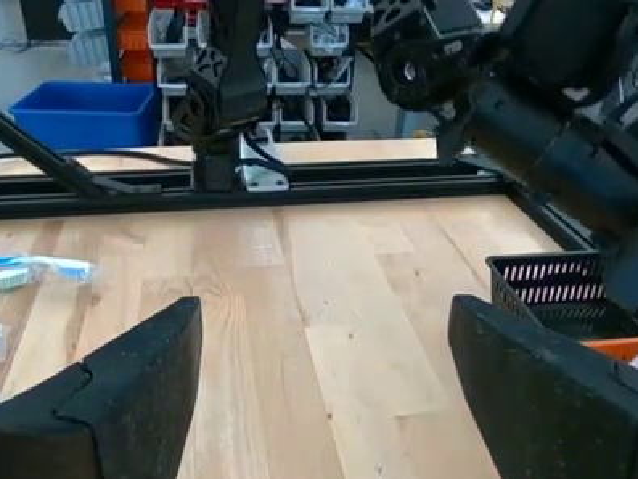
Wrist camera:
Relative to point x=145, y=214, point x=368, y=177 is further back by 90 millimeters.
The camera sees point x=182, y=338 at a depth of 86 millimeters.
In the real scene, point x=167, y=352 and point x=219, y=314 are separated by 385 millimeters, point to point.
The range from the camera to point x=167, y=352 is 79 millimeters.
The distance separating point x=328, y=169 and point x=182, y=338 is roughly 593 millimeters.
